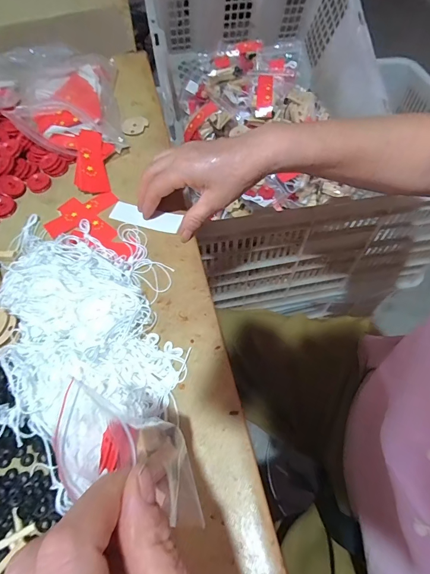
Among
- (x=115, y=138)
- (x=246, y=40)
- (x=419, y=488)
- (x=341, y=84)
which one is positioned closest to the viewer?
(x=419, y=488)

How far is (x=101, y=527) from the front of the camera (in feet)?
0.374

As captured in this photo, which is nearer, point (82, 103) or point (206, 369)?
point (206, 369)

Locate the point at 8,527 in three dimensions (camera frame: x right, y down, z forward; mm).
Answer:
(-155, 181, 249)

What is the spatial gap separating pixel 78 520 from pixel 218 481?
0.172 m

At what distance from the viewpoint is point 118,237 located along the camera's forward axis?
15.07 inches

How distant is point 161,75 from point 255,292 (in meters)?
0.428

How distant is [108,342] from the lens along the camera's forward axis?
294 millimetres

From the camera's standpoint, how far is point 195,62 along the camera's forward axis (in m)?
0.698

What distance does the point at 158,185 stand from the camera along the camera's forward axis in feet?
1.138

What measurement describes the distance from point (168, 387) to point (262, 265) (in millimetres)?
381

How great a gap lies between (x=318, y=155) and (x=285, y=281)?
0.398 m

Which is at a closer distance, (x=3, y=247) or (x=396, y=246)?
(x=3, y=247)

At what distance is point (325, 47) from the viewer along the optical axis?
65.1 centimetres

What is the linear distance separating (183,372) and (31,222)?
262 mm

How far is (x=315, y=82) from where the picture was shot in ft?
2.273

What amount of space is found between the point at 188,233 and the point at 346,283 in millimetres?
508

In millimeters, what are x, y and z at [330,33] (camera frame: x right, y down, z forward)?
(219, -481, 629)

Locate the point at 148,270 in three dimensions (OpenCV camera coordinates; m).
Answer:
(-0.072, -0.018, 0.359)

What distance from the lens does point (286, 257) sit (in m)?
0.626

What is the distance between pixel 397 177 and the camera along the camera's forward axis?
13.62 inches

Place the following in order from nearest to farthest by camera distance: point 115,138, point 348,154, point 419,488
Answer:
point 419,488 < point 348,154 < point 115,138

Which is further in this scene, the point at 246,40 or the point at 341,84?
the point at 246,40
